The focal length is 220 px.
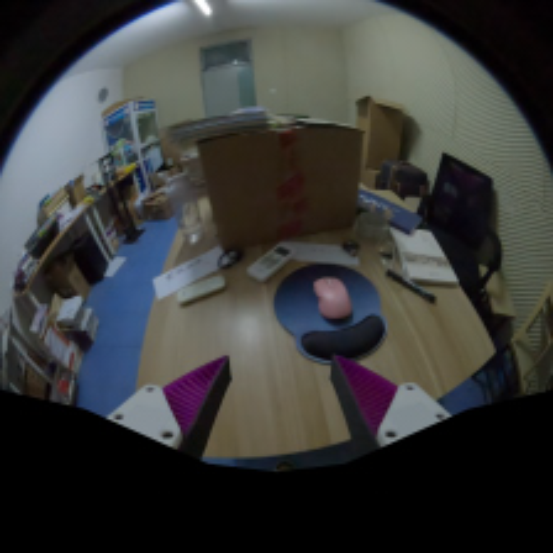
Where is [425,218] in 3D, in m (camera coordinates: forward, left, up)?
(1.178, -1.018, 0.394)

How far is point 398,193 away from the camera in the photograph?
1.578m

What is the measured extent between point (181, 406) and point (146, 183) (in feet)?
11.263

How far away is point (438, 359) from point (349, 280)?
27.4 cm

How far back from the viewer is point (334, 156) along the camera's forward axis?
47.0cm

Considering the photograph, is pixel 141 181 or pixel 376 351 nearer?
pixel 376 351

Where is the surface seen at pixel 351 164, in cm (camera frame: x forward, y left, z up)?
(49.5, -19.9, 29.8)

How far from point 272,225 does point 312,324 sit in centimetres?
29.3

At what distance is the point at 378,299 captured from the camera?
0.428m

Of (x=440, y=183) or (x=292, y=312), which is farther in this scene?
(x=440, y=183)

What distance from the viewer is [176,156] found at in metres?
2.608

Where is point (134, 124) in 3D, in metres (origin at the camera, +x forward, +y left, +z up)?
(1.944, 2.055, 2.184)

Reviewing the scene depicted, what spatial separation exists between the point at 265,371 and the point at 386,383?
277 mm

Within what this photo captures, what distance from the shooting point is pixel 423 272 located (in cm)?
45.8

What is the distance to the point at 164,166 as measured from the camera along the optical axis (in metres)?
2.717

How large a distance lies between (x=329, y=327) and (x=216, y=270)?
31.4 cm

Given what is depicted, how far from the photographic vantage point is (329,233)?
0.627 meters

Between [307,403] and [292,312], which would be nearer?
[307,403]

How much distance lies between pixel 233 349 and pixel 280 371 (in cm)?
9.7

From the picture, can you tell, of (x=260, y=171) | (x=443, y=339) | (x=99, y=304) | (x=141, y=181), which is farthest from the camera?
(x=141, y=181)

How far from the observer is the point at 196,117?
2.624m

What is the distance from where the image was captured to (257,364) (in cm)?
35.4

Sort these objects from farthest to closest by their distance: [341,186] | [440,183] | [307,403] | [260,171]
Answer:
[440,183] → [341,186] → [260,171] → [307,403]
